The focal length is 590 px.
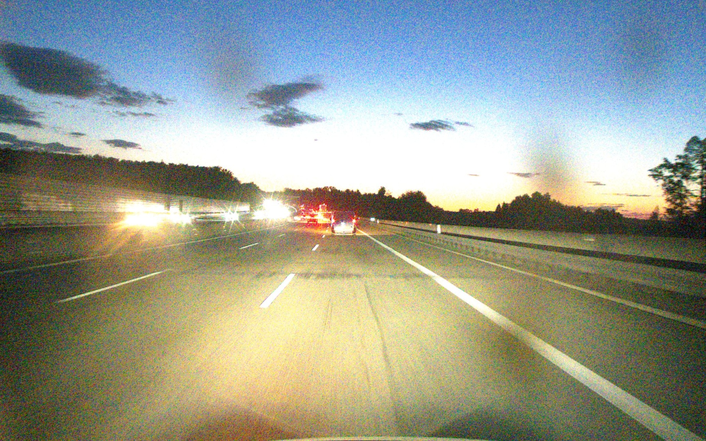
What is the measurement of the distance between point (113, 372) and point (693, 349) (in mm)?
6774

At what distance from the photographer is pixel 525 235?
76.5 feet

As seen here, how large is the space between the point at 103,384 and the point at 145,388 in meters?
0.43

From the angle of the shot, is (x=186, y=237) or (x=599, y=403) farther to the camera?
(x=186, y=237)

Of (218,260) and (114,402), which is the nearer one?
(114,402)

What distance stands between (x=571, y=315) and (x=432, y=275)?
676 cm

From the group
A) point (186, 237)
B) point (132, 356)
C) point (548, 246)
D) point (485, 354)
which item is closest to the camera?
point (132, 356)

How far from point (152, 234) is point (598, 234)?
22.3 meters

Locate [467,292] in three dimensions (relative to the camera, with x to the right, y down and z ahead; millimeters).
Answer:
(2387, 1569, 12976)

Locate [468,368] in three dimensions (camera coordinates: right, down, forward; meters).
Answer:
(1.15, 1.51, 6.22)

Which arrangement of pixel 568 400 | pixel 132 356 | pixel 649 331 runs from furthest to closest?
pixel 649 331, pixel 132 356, pixel 568 400

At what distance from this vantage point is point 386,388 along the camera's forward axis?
5567mm

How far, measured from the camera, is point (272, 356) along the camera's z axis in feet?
22.0

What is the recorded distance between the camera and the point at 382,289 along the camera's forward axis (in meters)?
13.2

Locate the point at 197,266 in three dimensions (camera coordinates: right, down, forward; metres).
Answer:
(-4.82, 1.43, 17.75)

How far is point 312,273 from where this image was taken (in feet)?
54.3

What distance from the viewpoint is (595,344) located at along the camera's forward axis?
7.63 meters

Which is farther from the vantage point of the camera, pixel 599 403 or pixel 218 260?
pixel 218 260

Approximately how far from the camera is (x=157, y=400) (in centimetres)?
498

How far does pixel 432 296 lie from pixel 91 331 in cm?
662

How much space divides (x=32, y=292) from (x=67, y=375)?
22.7ft

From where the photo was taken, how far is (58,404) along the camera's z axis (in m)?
4.81

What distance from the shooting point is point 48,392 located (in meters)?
5.16
